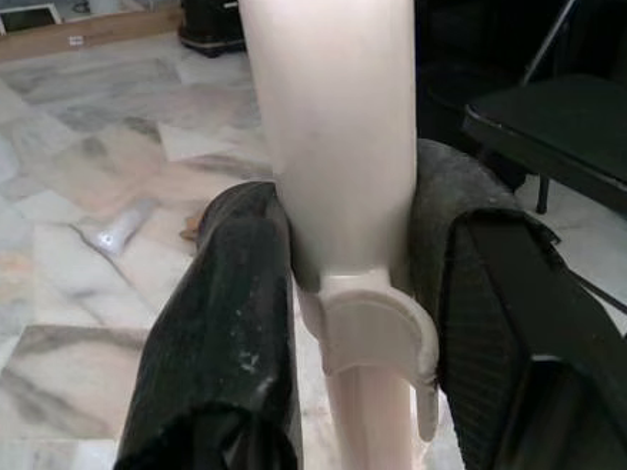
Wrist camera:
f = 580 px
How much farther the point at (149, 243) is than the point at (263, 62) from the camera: 49 inches.
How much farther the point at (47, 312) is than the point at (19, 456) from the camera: 9 inches.
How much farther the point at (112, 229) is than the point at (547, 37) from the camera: 10 inches.
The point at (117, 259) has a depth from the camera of 50 inches.
